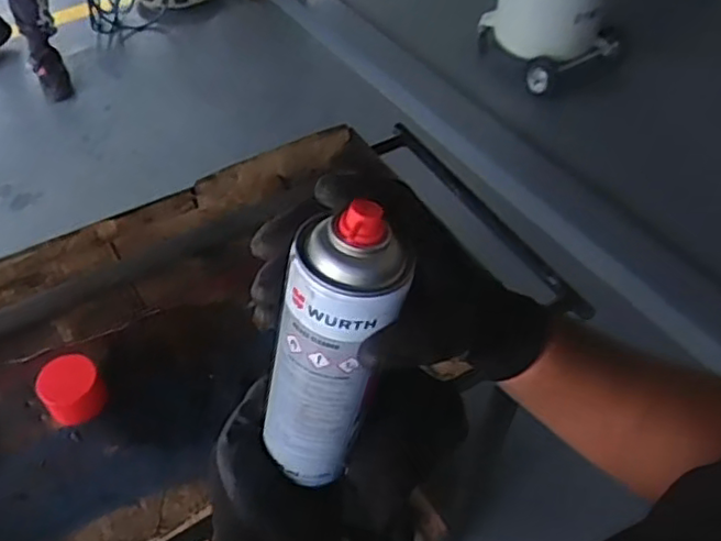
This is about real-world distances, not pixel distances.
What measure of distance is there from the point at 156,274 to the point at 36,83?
1.95m

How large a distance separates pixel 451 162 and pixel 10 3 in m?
1.63

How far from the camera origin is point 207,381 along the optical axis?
83.6 centimetres

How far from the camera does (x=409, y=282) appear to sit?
358 mm

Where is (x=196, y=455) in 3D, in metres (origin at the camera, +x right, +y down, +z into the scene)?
(-0.180, 0.203, 0.757)

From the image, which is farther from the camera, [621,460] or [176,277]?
[176,277]

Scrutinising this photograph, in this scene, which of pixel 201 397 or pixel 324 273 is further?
pixel 201 397

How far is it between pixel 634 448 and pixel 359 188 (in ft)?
2.17

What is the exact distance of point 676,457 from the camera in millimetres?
459

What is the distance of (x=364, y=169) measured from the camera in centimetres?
106.1

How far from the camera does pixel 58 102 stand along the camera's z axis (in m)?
2.48

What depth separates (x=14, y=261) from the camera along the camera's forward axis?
89.9 cm

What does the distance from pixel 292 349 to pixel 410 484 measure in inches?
5.66

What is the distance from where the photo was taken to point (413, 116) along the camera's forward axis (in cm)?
275.4

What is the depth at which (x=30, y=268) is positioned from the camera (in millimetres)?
912

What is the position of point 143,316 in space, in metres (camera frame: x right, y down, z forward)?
(-0.276, 0.058, 0.879)

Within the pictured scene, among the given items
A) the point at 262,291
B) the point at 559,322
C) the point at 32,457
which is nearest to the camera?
the point at 262,291

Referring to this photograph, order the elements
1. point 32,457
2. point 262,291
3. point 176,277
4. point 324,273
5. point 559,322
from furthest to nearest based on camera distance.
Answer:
point 176,277, point 32,457, point 559,322, point 262,291, point 324,273

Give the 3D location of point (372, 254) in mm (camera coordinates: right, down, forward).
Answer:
(6, -8, 342)

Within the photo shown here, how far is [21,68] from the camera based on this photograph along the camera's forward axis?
2.57 m

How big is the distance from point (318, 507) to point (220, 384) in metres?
0.40

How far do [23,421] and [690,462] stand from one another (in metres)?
0.69

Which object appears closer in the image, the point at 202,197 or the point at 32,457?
the point at 32,457
